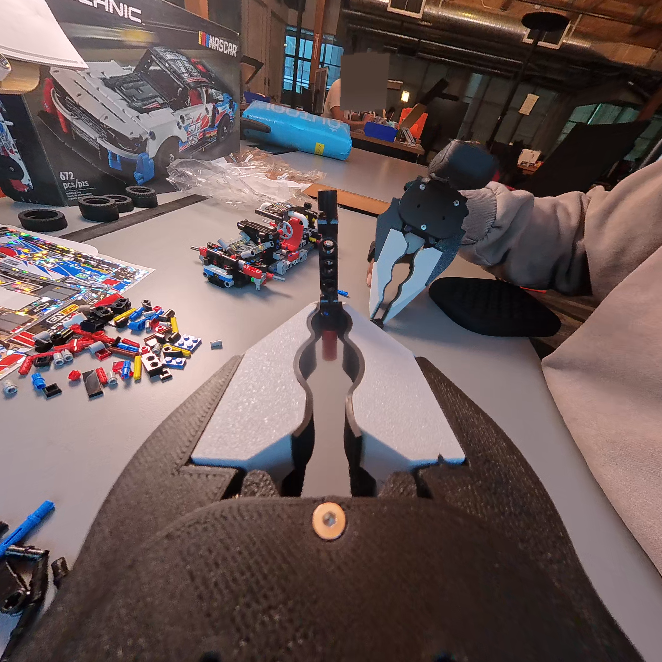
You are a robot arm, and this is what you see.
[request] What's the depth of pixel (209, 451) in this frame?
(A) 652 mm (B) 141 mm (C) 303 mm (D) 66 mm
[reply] D
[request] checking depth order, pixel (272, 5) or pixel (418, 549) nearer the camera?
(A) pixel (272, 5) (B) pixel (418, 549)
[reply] B
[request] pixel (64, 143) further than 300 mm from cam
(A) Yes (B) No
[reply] A
